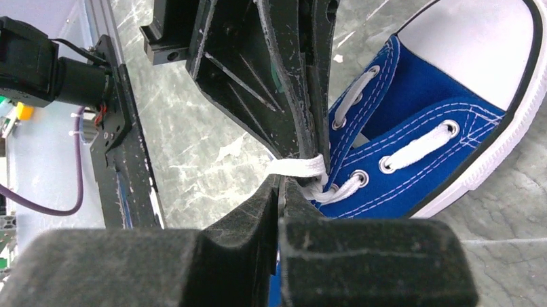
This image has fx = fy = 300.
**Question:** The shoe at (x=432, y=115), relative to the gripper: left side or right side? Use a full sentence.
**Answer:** Aligning the TCP with the shoe at (x=432, y=115) requires a shift to the right.

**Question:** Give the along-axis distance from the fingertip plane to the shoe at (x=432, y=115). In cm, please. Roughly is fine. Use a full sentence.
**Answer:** Measured along the approach axis, the fingertips are short of the shoe at (x=432, y=115) by 2 cm.

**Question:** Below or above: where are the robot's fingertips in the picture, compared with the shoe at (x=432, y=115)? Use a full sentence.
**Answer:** In the picture, the robot's fingertips are below the shoe at (x=432, y=115).

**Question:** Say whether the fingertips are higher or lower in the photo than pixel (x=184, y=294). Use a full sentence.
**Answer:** In the photo, the fingertips appear higher than pixel (x=184, y=294).

